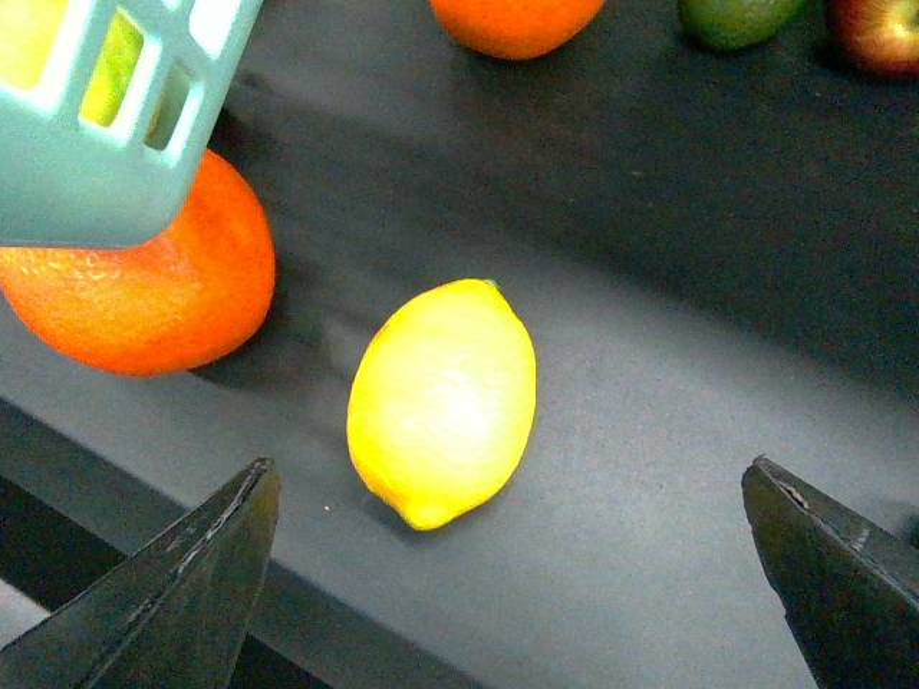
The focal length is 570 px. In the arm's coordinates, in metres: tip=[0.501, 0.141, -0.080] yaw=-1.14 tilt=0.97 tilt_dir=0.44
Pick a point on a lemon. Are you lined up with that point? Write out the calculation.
Lemon: pixel (441, 408)
Going straight down, the gripper lands at: (485, 557)
Gap right in the image ≈ -0.015 m
Gap up in the image ≈ 0.038 m
Image right, in the arm's axes = (cos(yaw), sin(yaw)) = (cos(-1.14), sin(-1.14)) = (0.418, -0.909)
Image up, in the arm's axes = (-sin(yaw), cos(yaw)) = (0.909, 0.418)
Move = gap right * image right + gap up * image up = -0.015 * (0.418, -0.909) + 0.038 * (0.909, 0.418) = (0.028, 0.030) m
Target = tip + move = (0.501, 0.141) + (0.028, 0.030) = (0.529, 0.171) m
Distance to move = sqrt(0.028^2 + 0.030^2) = 0.041 m
Lined up (within 0.02 m)? 0.041 >= 0.02, so no
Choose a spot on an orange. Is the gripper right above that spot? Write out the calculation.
Orange: pixel (167, 305)
Going straight down, the gripper lands at: (485, 557)
Gap right in the image ≈ -0.105 m
Gap up in the image ≈ 0.069 m
Image right, in the arm's axes = (cos(yaw), sin(yaw)) = (cos(-1.14), sin(-1.14)) = (0.418, -0.909)
Image up, in the arm's axes = (-sin(yaw), cos(yaw)) = (0.909, 0.418)
Move = gap right * image right + gap up * image up = -0.105 * (0.418, -0.909) + 0.069 * (0.909, 0.418) = (0.019, 0.124) m
Target = tip + move = (0.501, 0.141) + (0.019, 0.124) = (0.520, 0.265) m
Distance to move = sqrt(0.019^2 + 0.124^2) = 0.125 m
Lined up (within 0.02 m)? 0.125 >= 0.02, so no
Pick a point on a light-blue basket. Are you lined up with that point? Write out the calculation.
Light-blue basket: pixel (84, 183)
Going straight down, the gripper lands at: (485, 557)
Gap right in the image ≈ -0.068 m
Gap up in the image ≈ 0.040 m
Image right, in the arm's axes = (cos(yaw), sin(yaw)) = (cos(-1.14), sin(-1.14)) = (0.418, -0.909)
Image up, in the arm's axes = (-sin(yaw), cos(yaw)) = (0.909, 0.418)
Move = gap right * image right + gap up * image up = -0.068 * (0.418, -0.909) + 0.040 * (0.909, 0.418) = (0.008, 0.079) m
Target = tip + move = (0.501, 0.141) + (0.008, 0.079) = (0.509, 0.220) m
Distance to move = sqrt(0.008^2 + 0.079^2) = 0.079 m
Lined up (within 0.02 m)? 0.079 >= 0.02, so no
